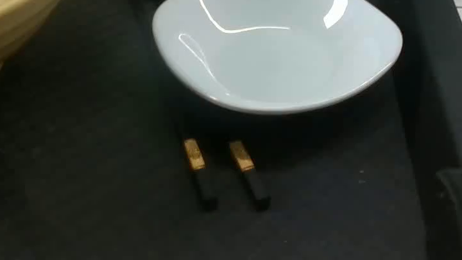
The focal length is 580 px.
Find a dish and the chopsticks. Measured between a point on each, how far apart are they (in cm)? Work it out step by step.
Dish: pixel (276, 38), depth ≈ 37.0 cm
Chopsticks: pixel (201, 183), depth ≈ 28.4 cm
Gap in the image plane ≈ 8.4 cm
Depth gap = 37.0 - 28.4 = 8.6 cm
Total distance = sqrt(gap in the image plane^2 + depth gap^2) = sqrt(8.4^2 + 8.6^2) = 12.0 cm
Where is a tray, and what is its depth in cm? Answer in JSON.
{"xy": [33, 178], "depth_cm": 29.0}
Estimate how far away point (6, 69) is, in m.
0.35
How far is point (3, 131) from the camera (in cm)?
31.4
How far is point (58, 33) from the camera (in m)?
0.38
